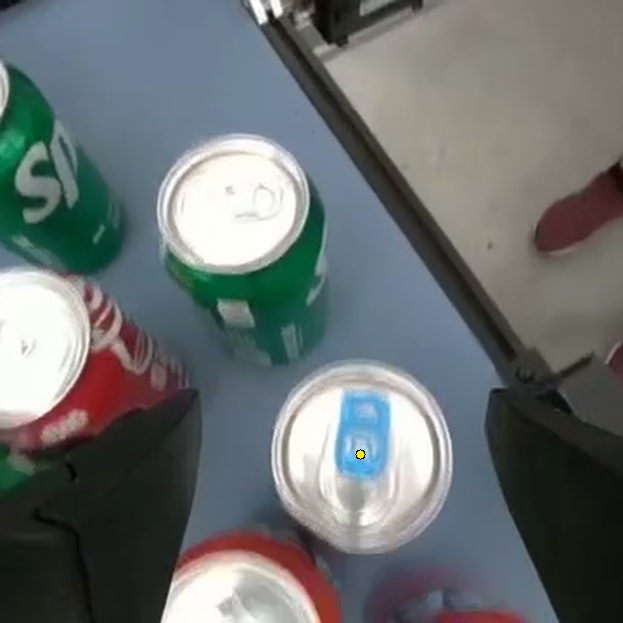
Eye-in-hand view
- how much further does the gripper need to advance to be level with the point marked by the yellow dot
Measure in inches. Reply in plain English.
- The approach depth from the fingertips to the point marked by the yellow dot is about 1.6 in.
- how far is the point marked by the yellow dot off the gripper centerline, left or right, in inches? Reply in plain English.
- The arm's lateral step to align the jaws with the point marked by the yellow dot is 0.4 in to the right.
